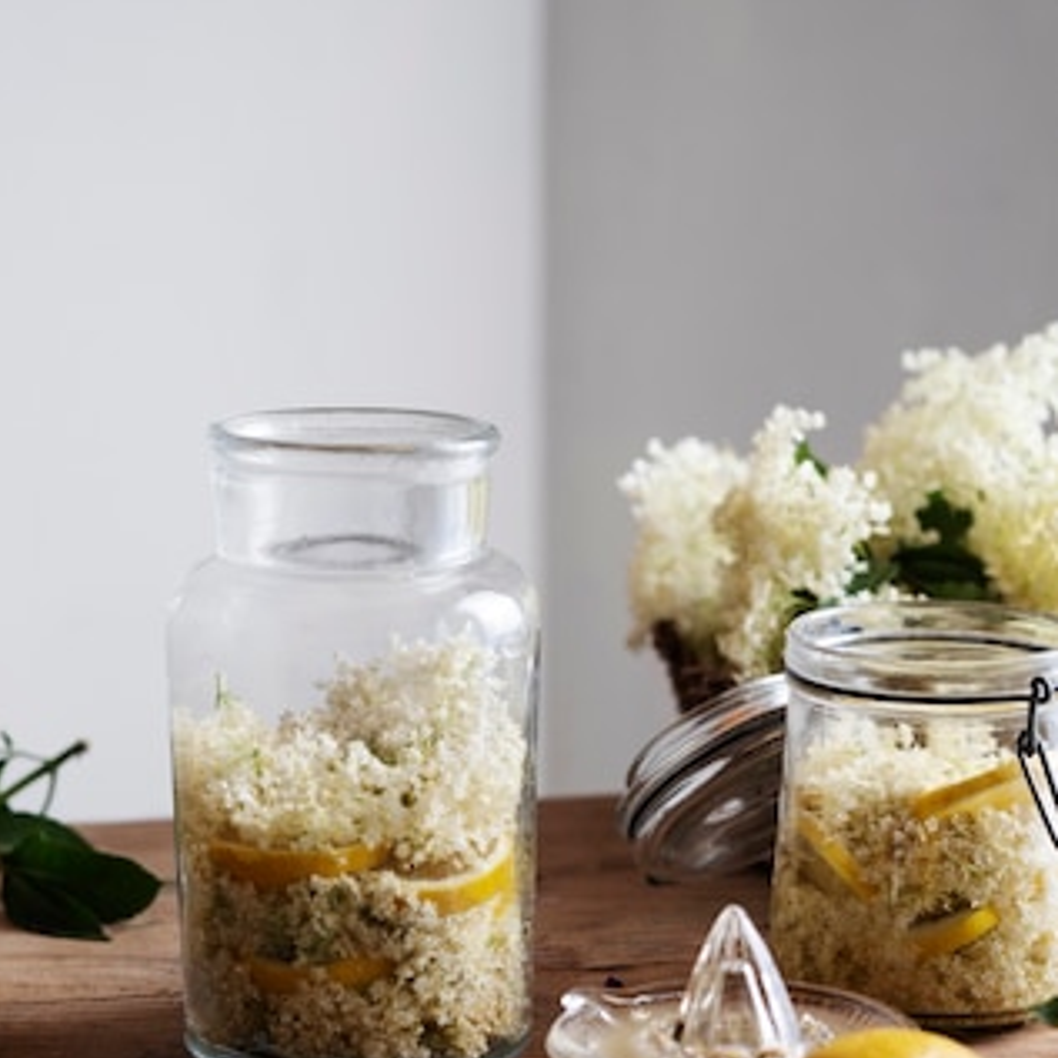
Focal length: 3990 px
Taking depth into account, what's the distance between the large glass jar at (352, 755) and the jar lid at (709, 785)?
0.19 m
In this picture, how far from the camera is the jar lid at (709, 785)?
1.36 m
Where along the depth axis is the large glass jar at (352, 755), counting from the camera?
1.21 m
I need to know: is the spot at (655, 622) nearer the camera than the spot at (956, 836) is? Answer yes or no.
No
Please report the distance between the lens and the spot at (512, 679).
1.25 m
From this vantage point, how far off is the spot at (255, 619)?
1.26 m
